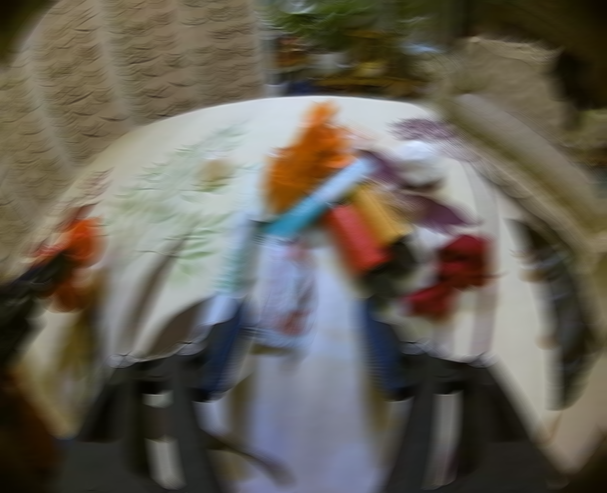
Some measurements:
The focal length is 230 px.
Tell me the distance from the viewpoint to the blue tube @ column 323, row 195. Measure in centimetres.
15.8
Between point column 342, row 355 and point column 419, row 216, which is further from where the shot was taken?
point column 419, row 216
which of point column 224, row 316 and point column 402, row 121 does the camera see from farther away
point column 402, row 121
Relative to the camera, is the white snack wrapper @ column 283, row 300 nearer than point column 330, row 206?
Yes
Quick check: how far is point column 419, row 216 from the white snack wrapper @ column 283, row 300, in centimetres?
12.4
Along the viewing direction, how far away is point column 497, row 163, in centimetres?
102.6
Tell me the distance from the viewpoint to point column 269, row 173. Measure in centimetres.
16.3
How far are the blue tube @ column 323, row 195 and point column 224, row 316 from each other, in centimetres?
10.0
